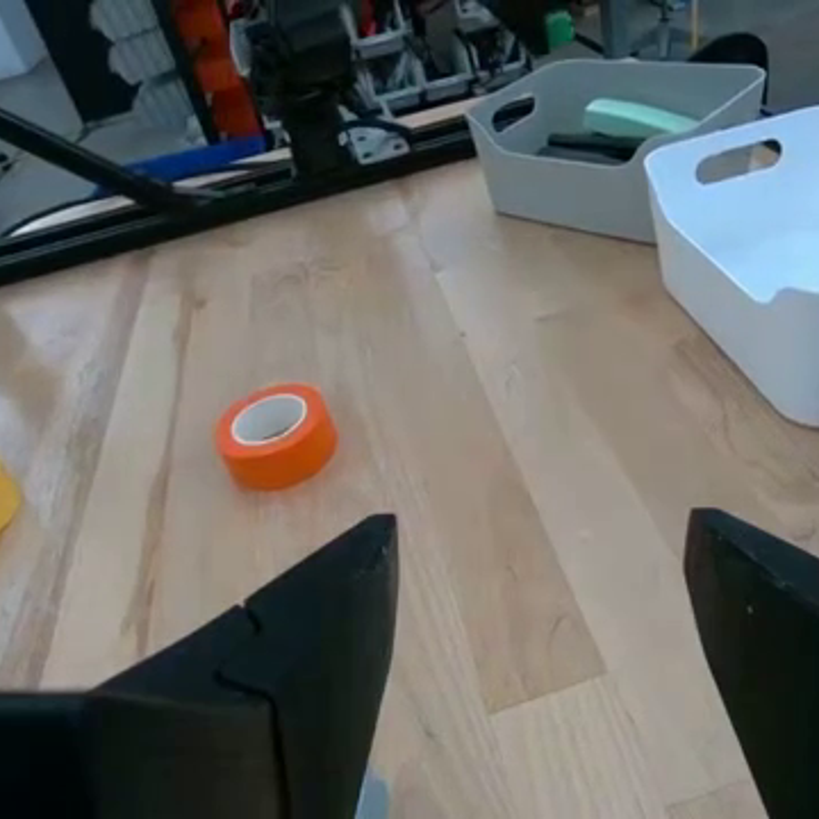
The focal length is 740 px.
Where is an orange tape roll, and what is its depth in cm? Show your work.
Pixel: (276, 428)
Edges: (226, 462), (328, 411)
Size in pixels = sqrt((328 - 226)^2 + (462 - 411)^2) = 114 px
Actual size: about 5.9 cm
Distance from the camera = focal length * actual size / size in pixels = 740 * 5.9 / 114 = 38.3 cm
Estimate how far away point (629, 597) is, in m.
0.30
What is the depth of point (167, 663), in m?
0.06
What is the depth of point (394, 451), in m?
0.40
